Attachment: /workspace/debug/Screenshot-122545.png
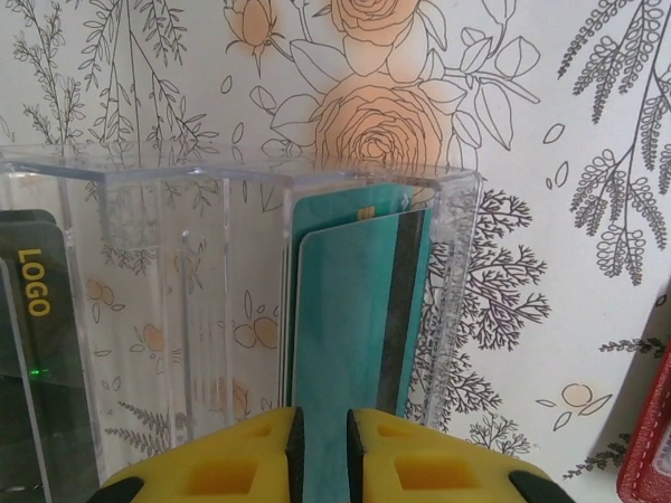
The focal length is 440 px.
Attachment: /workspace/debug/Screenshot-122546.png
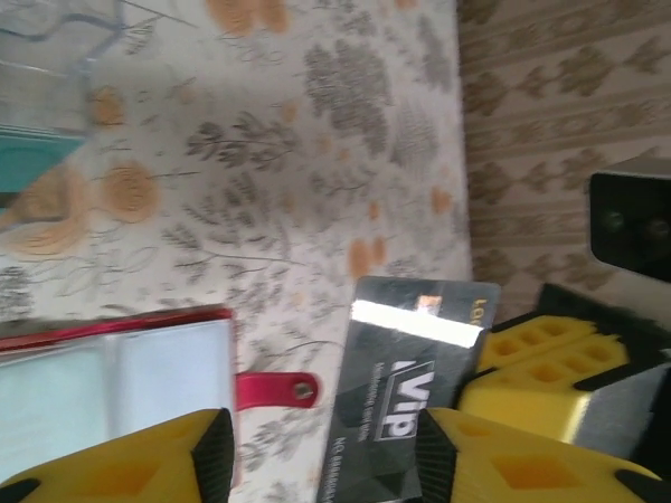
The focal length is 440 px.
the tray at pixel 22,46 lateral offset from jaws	Left by 4.6 inches.
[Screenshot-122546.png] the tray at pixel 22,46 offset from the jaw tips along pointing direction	4.6 inches.
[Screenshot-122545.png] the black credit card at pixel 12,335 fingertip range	2.7 inches.
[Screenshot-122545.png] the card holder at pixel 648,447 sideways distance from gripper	Right by 3.3 inches.
